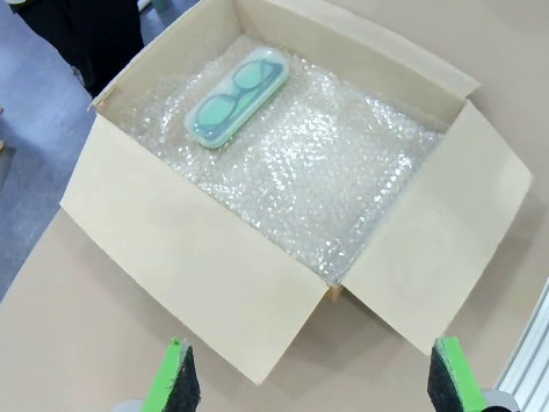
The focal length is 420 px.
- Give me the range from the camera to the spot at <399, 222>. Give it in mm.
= 375
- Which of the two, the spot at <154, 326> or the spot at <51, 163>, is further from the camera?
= spot at <51, 163>
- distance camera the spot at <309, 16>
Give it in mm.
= 493
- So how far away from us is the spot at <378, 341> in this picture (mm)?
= 440
